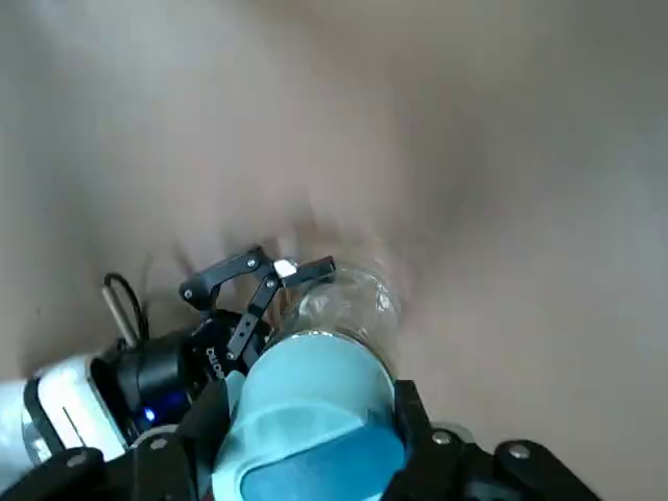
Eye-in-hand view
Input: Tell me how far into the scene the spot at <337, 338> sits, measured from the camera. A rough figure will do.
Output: 6 inches
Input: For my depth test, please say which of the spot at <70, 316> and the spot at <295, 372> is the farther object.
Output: The spot at <70, 316>
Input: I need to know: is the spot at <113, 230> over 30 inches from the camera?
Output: No
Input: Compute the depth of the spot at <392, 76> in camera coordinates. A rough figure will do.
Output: 12 inches
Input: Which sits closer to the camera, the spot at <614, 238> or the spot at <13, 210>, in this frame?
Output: The spot at <614, 238>
